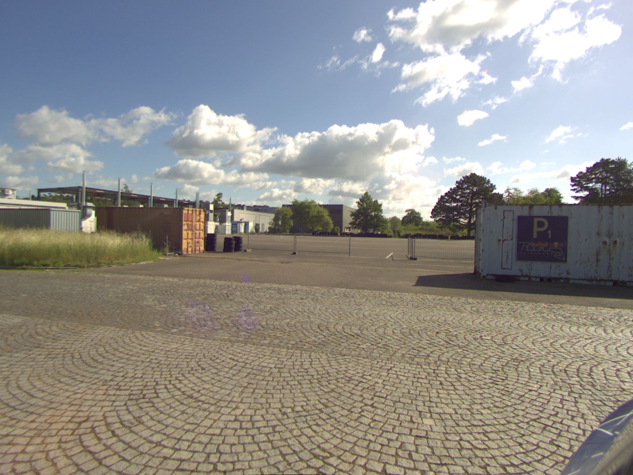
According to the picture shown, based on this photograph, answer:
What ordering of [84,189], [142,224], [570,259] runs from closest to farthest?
[570,259], [142,224], [84,189]

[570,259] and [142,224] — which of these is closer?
[570,259]

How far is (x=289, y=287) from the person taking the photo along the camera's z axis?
10.5 metres

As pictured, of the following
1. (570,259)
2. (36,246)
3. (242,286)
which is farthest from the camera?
(36,246)

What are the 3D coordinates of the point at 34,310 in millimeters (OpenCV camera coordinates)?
(-4972, 1233, 6632)

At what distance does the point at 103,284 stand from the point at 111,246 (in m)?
6.95

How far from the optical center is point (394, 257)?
21.7 meters

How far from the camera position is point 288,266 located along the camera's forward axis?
15697mm

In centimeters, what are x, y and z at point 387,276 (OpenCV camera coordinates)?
(242, 128, 1369)

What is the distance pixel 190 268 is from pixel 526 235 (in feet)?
39.2

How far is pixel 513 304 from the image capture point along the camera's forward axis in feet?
29.9

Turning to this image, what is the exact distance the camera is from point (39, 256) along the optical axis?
14.7m

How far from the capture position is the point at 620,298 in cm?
1038

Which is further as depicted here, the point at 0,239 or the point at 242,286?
the point at 0,239

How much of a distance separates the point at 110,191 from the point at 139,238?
5364cm

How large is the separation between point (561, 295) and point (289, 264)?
988 cm

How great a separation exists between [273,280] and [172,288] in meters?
3.27

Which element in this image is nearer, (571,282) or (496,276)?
(571,282)

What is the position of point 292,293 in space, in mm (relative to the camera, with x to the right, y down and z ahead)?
(-592, 1327, 9587)

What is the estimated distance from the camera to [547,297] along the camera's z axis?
10.3 m

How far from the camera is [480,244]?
15.5 m

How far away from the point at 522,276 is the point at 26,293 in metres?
14.6

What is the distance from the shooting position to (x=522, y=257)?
13844mm
